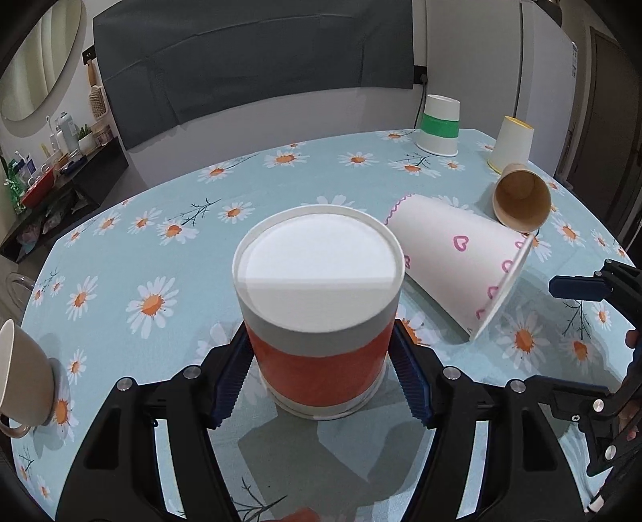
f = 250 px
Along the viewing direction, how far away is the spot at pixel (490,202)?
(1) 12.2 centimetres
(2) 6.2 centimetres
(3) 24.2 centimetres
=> (3)
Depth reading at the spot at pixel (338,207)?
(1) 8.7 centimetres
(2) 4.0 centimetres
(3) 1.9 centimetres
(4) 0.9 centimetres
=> (1)
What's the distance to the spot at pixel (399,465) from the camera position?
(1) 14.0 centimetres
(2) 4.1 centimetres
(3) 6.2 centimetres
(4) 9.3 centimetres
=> (4)
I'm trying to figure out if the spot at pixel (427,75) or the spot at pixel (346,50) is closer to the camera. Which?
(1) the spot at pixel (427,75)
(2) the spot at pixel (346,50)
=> (2)
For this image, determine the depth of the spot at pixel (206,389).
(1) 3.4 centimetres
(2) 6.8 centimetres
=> (2)
